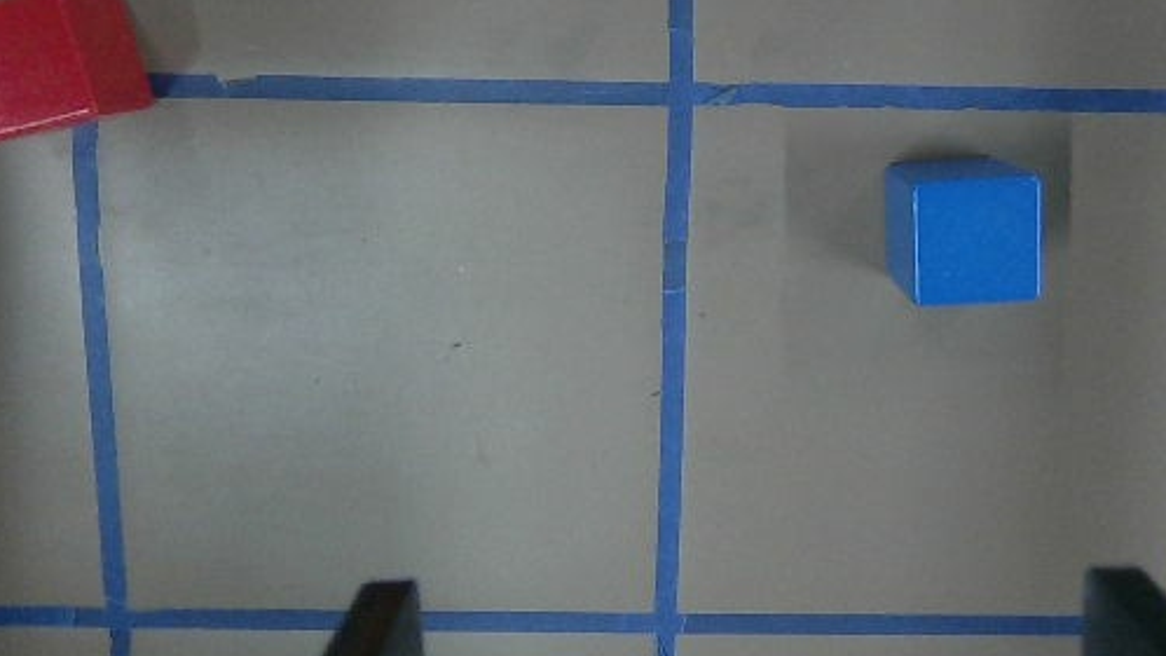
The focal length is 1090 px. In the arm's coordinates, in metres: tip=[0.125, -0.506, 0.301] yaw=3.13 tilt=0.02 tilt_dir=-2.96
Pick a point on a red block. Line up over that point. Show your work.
Red block: pixel (55, 64)
Spot straight below the gripper: (681, 267)
Gap right in the picture ≈ -0.226 m
Gap up in the picture ≈ 0.087 m
Picture right, in the arm's axes = (cos(yaw), sin(yaw)) = (cos(3.13), sin(3.13)) = (-1.000, 0.012)
Picture up, in the arm's axes = (-sin(yaw), cos(yaw)) = (-0.012, -1.000)
Move = gap right · picture right + gap up · picture up = -0.226 · (-1.000, 0.012) + 0.087 · (-0.012, -1.000) = (0.225, -0.090) m
Target = tip + move = (0.125, -0.506) + (0.225, -0.090) = (0.350, -0.596) m
Length of the move = √(0.225² + (-0.090)²) = 0.242 m
Already lined up (within 0.02 m)? 0.242 ≥ 0.02, so no
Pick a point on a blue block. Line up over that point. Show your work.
Blue block: pixel (958, 216)
Spot straight below the gripper: (681, 267)
Gap right in the picture ≈ 0.103 m
Gap up in the picture ≈ 0.025 m
Picture right, in the arm's axes = (cos(yaw), sin(yaw)) = (cos(3.13), sin(3.13)) = (-1.000, 0.012)
Picture up, in the arm's axes = (-sin(yaw), cos(yaw)) = (-0.012, -1.000)
Move = gap right · picture right + gap up · picture up = 0.103 · (-1.000, 0.012) + 0.025 · (-0.012, -1.000) = (-0.103, -0.024) m
Target = tip + move = (0.125, -0.506) + (-0.103, -0.024) = (0.022, -0.530) m
Length of the move = √((-0.103)² + (-0.024)²) = 0.106 m
Already lined up (within 0.02 m)? 0.106 ≥ 0.02, so no
